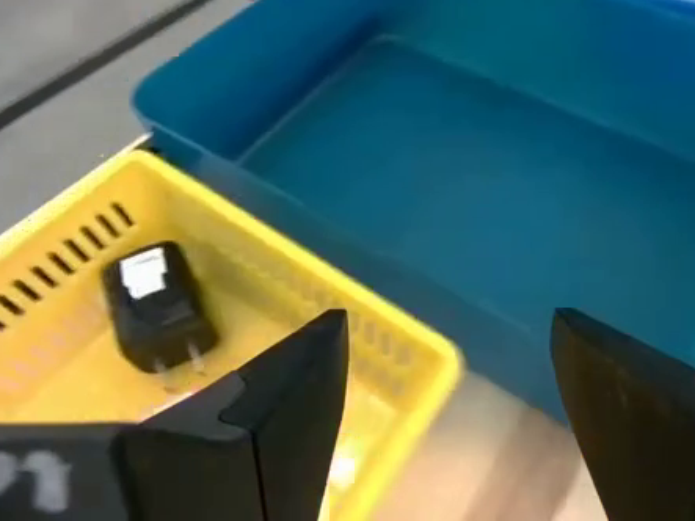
Assuming grippers parked at each side edge of the image and the closer one picks things up, will the right gripper pick up the yellow basket @ (44, 270)?
Answer: no
Which half of the photo would you search to find the black plug adapter, left or right?
Answer: left
Suppose the picture is shown in a mirror. Does the black plug adapter then appear on the left?
Answer: no
